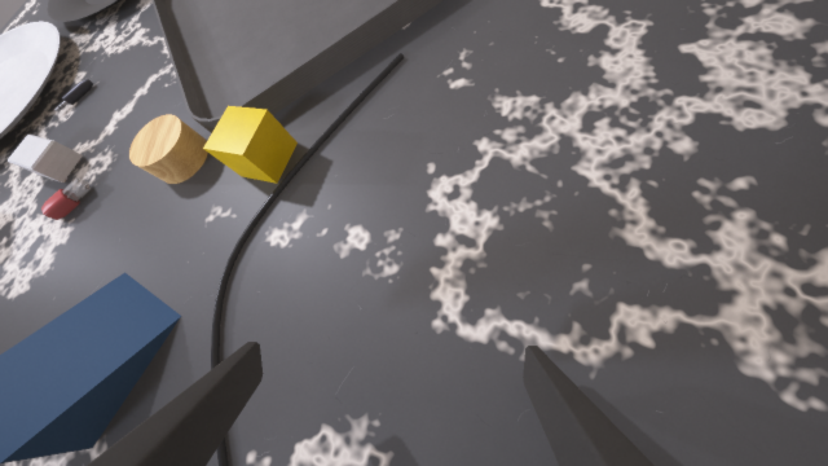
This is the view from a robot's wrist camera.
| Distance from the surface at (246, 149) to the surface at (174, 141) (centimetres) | 7.9 |
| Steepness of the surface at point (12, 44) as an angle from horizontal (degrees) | 21 |
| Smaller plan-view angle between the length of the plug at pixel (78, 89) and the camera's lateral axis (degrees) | 46 |
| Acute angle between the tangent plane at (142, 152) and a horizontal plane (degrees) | 0 |
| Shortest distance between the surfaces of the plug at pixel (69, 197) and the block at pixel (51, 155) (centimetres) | 2.6 |
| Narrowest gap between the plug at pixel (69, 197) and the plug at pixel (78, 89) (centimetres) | 12.7 |
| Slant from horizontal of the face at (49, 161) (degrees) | 89 |
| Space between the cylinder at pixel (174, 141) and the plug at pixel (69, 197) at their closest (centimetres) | 6.6 |
